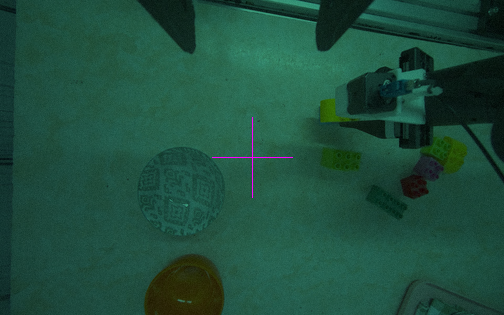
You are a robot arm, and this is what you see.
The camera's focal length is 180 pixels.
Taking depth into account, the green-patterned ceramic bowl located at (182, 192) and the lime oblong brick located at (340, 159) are 10.2 inches apart.
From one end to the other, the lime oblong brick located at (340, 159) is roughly 2.6 inches.
